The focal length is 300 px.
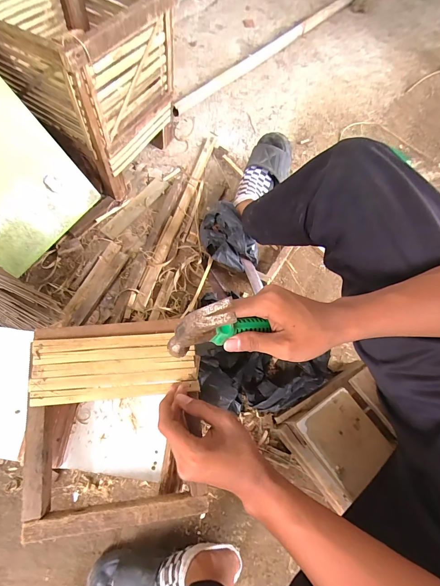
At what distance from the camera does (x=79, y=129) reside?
74.1 cm

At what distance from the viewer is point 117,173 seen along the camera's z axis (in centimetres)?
84.5

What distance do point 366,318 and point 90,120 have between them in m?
0.726

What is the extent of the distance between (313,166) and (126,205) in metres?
0.593

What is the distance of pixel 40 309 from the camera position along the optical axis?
25.78 inches

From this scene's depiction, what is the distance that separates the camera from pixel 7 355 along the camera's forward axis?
1.348 ft

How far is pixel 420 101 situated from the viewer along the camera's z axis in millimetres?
1293

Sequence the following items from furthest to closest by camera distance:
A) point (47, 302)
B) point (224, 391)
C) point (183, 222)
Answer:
point (183, 222)
point (47, 302)
point (224, 391)

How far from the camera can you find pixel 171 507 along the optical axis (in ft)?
1.043

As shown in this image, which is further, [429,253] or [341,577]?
[429,253]

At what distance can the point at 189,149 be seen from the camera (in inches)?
40.41

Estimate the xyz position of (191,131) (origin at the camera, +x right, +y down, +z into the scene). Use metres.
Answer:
(-0.104, -0.539, 1.060)

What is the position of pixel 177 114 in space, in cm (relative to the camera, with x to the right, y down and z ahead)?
(-15.6, -60.9, 108.4)

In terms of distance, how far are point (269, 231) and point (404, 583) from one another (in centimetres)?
53.2

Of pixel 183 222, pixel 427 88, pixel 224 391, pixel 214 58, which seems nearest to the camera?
pixel 224 391

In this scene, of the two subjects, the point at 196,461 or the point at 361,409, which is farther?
the point at 361,409

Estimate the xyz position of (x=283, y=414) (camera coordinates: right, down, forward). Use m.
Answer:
(0.137, 0.277, 0.645)

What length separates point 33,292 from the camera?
651mm

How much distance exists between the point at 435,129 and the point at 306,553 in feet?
4.828

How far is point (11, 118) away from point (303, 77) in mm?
1098

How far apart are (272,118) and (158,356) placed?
1071 millimetres

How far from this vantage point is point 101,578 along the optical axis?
502 millimetres

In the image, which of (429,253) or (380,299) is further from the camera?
(429,253)
